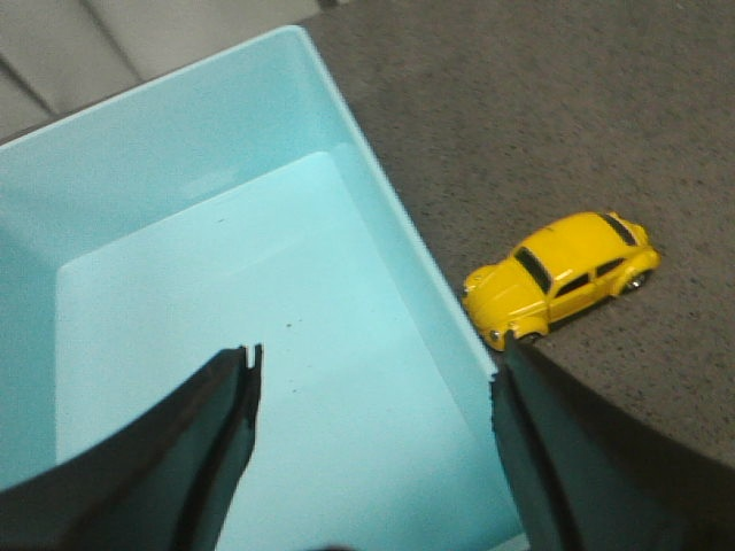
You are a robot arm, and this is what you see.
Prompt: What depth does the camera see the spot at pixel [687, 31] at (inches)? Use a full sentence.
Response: From the viewpoint of this photo, the spot at pixel [687, 31] is 16.4 inches away.

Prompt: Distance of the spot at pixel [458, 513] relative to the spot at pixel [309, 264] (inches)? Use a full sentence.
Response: In the real scene, the spot at pixel [309, 264] and the spot at pixel [458, 513] are separated by 6.8 inches, point to point.

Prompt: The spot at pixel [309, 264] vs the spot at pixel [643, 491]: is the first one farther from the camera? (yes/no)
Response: Yes

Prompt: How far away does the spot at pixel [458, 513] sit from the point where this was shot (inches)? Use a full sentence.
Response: The distance from the camera to the spot at pixel [458, 513] is 10.4 inches.

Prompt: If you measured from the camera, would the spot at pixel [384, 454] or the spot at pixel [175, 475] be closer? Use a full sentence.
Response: Weighing the spot at pixel [384, 454] against the spot at pixel [175, 475] for camera distance, the nearer is the spot at pixel [175, 475].

